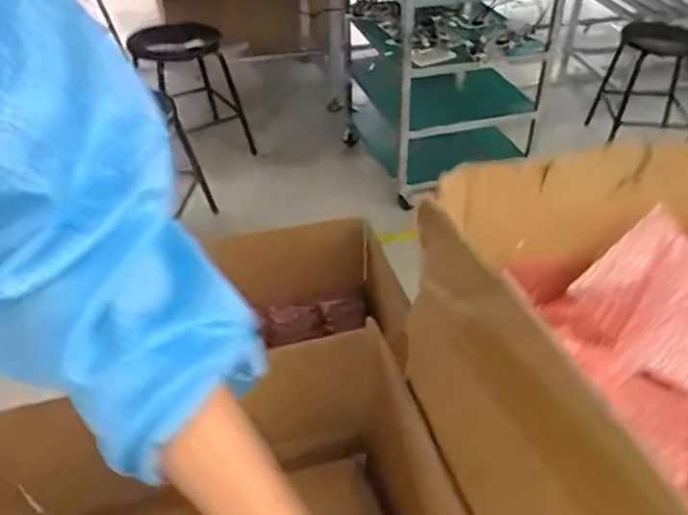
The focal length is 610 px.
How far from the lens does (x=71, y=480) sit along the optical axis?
0.716 metres

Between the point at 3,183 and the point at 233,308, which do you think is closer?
the point at 3,183

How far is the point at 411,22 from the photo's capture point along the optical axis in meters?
1.756

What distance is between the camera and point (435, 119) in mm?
2177

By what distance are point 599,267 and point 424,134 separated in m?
1.739

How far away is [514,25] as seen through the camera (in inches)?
79.60

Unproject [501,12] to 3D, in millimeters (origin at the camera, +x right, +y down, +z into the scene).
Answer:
(543, -841, 2069)

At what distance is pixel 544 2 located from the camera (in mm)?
1837

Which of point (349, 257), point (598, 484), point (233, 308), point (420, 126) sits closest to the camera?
point (598, 484)

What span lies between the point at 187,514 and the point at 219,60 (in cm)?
205.3

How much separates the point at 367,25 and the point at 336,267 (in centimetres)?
97.5

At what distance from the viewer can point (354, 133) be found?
8.281 feet

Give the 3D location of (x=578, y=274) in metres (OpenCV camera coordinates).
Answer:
(0.201, 0.014, 0.513)

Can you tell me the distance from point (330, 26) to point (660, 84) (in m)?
1.438

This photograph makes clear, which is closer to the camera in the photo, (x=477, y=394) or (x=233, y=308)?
(x=233, y=308)

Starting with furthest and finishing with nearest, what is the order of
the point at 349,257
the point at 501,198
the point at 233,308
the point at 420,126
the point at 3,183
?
the point at 420,126 > the point at 349,257 > the point at 501,198 > the point at 233,308 > the point at 3,183

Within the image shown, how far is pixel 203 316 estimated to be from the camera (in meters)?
0.335

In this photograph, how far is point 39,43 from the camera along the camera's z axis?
0.293m

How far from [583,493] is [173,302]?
0.240 metres

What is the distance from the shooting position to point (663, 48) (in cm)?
197.4

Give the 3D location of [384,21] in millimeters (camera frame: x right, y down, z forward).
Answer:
(136, -787, 2031)

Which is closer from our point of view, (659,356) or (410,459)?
(659,356)

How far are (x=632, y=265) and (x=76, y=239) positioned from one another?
1.384 feet
